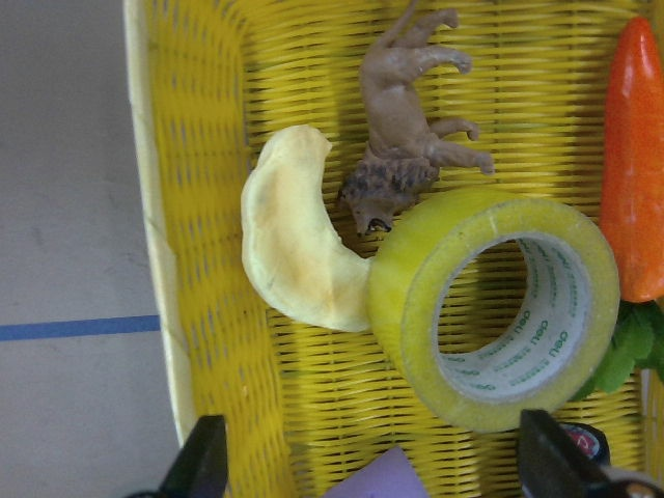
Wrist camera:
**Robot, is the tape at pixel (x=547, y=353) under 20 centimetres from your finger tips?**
Yes

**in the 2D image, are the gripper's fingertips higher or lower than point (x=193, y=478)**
Higher

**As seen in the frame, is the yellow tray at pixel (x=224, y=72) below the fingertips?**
No

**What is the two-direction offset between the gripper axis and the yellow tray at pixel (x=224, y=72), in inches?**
2.8 inches to the left, 5.5 inches up

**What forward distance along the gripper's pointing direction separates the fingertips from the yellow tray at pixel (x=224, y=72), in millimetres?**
105 millimetres

